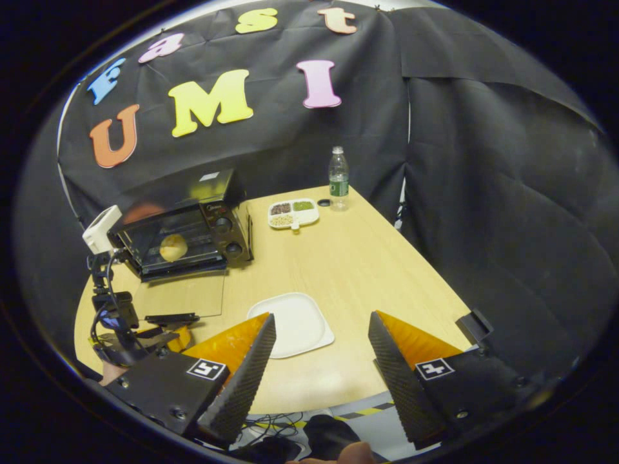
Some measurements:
[request] please estimate depth for the spot at pixel (395, 171)
[reply] 38.8 inches
[request] At what distance from the camera does the spot at pixel (272, 123) appear?
[reply] 29.5 inches
[request] How far does the spot at pixel (187, 138) lie from the point of view of this shot?
[reply] 26.8 inches
[request] What's the distance between the spot at pixel (215, 151) and the spot at pixel (273, 200)?
[reply] 14.5 inches
[request] Can you tell me which is farther away, the spot at pixel (371, 359) or the spot at pixel (215, 151)?
[reply] the spot at pixel (215, 151)
[request] how about the spot at pixel (271, 85), is it farther than 20 inches from the camera
(yes/no)
[reply] yes
[request] Where along the depth axis is the spot at pixel (273, 200), counting from the camera?
[reply] 29.9 inches
